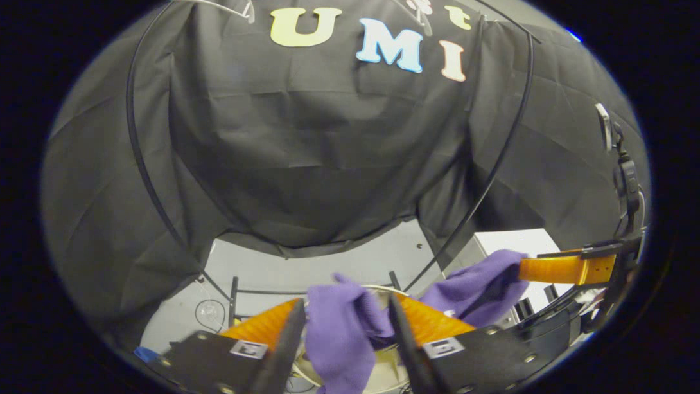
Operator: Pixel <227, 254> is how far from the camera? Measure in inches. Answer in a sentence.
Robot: The distance between the lens and pixel <227, 254> is 51.0 inches.
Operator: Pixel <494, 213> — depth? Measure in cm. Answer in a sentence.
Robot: In this image, the depth of pixel <494, 213> is roughly 98.5 centimetres.
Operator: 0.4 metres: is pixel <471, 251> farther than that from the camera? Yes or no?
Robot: yes
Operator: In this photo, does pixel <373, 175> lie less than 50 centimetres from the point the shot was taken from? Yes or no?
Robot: no
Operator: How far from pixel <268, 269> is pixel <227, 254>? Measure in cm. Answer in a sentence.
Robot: Measured point to point, pixel <227, 254> and pixel <268, 269> are 36.8 centimetres apart.
